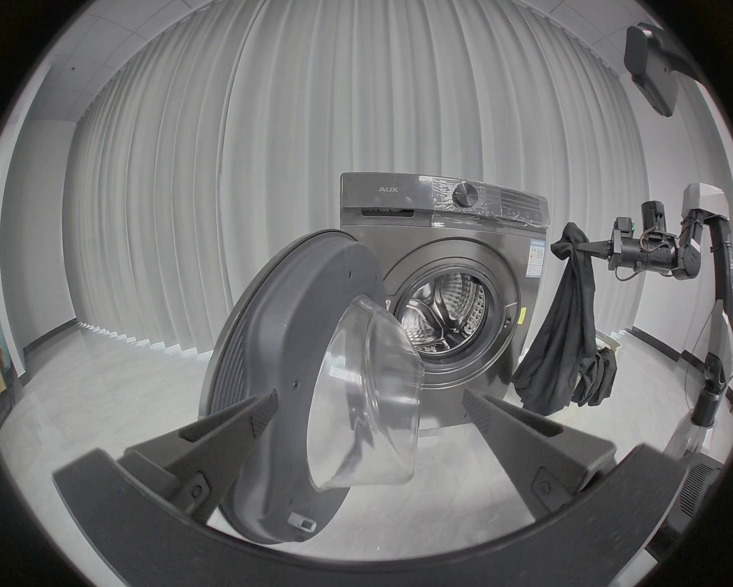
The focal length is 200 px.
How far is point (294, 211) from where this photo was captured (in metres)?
0.811

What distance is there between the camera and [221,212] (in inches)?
30.73

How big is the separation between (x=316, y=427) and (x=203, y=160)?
1234 millimetres

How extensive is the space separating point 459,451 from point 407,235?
0.760 m

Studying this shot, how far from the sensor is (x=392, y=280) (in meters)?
0.498

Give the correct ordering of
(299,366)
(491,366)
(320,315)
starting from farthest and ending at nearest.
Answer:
1. (491,366)
2. (320,315)
3. (299,366)

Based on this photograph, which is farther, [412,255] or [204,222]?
[204,222]

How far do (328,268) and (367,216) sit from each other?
0.315m

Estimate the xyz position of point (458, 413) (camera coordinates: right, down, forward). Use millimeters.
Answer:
(346, 454, 636)

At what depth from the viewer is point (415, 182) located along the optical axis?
0.421 m

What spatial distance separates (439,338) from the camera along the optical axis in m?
0.886

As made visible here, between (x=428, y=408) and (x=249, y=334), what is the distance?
69.6cm

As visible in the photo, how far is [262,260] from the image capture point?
0.865m

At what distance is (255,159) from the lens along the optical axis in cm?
72.4

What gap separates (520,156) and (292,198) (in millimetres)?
1138

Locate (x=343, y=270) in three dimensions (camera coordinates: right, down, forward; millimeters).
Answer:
(-24, -23, 205)

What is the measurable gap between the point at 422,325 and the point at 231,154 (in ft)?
3.976

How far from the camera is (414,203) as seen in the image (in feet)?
1.397

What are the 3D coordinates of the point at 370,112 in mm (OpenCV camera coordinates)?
(17, -866, 741)

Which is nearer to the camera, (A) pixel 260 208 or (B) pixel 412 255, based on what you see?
(B) pixel 412 255

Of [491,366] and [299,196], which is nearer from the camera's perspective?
[491,366]

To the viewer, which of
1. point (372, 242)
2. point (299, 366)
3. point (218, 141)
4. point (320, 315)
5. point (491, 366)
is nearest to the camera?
point (299, 366)

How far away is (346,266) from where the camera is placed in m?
0.210
